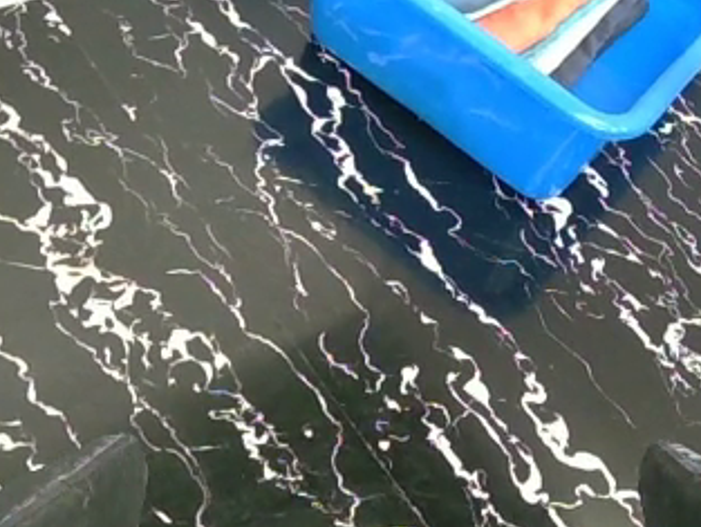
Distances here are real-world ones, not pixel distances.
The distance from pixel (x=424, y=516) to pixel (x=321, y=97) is 35 centimeters.
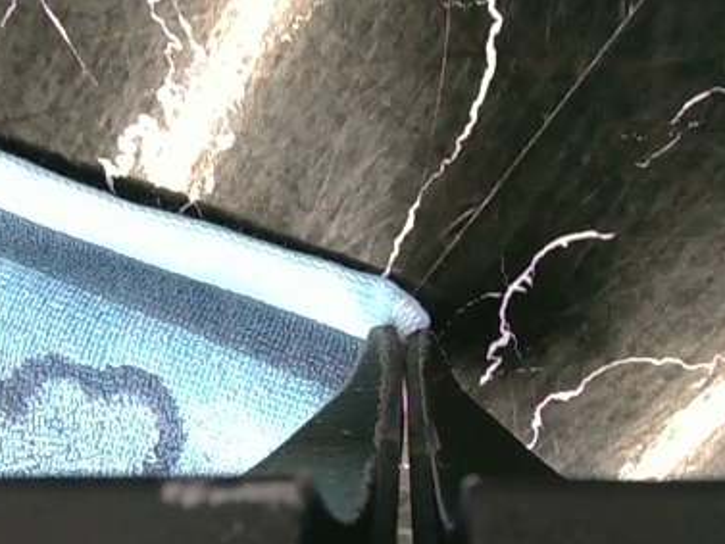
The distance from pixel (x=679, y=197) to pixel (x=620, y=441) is 5 centimeters.
